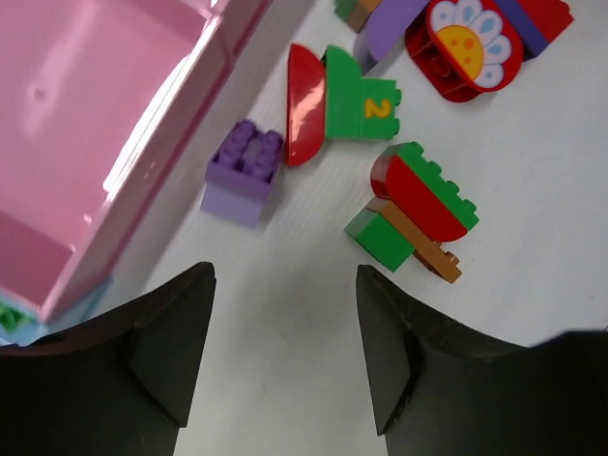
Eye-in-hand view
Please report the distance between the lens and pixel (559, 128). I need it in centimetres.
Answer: From the lens, pixel (559, 128) is about 25.2 centimetres away.
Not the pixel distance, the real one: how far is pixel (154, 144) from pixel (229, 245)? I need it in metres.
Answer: The actual distance between pixel (154, 144) and pixel (229, 245) is close to 0.087 metres.
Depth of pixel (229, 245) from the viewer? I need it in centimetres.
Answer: From the viewpoint of this photo, pixel (229, 245) is 24.0 centimetres away.
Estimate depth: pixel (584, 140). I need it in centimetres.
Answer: Seen from the camera, pixel (584, 140) lies at a depth of 25.5 centimetres.
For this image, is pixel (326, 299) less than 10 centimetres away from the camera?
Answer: No
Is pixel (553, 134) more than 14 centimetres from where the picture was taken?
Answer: Yes
